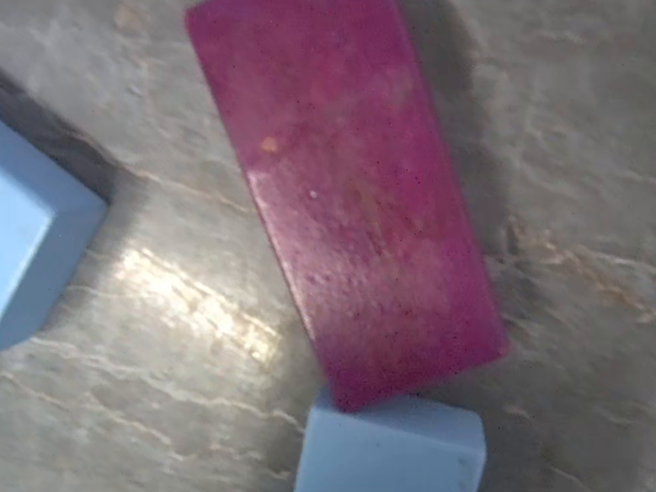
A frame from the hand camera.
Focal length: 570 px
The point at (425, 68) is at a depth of 9.3 cm.
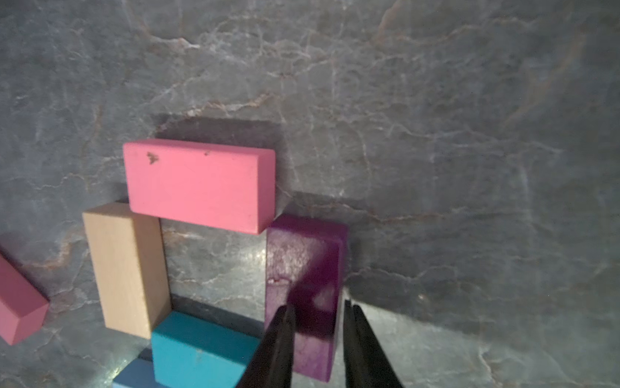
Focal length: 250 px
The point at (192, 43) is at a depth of 9.8 cm.
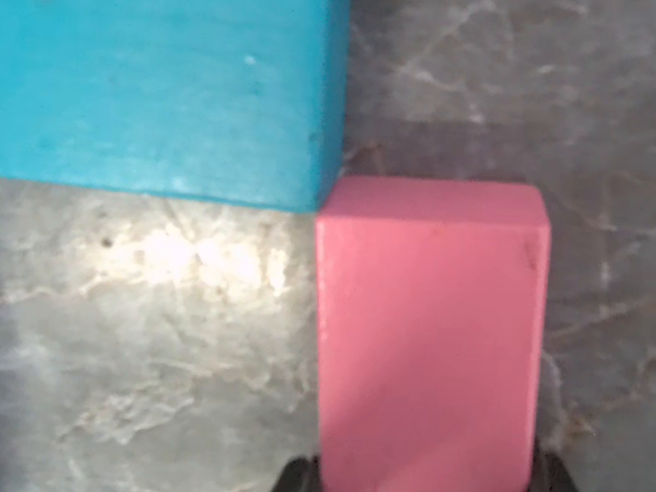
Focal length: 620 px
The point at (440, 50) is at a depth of 8.0 cm.
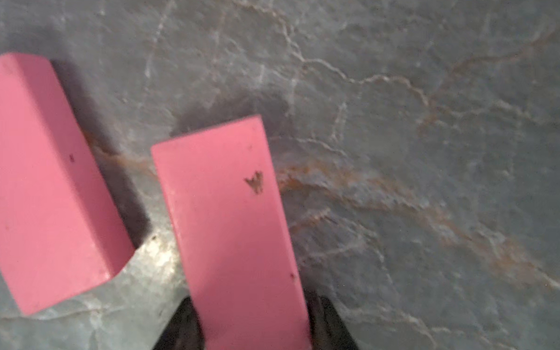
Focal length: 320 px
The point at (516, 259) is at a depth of 10.3 cm.
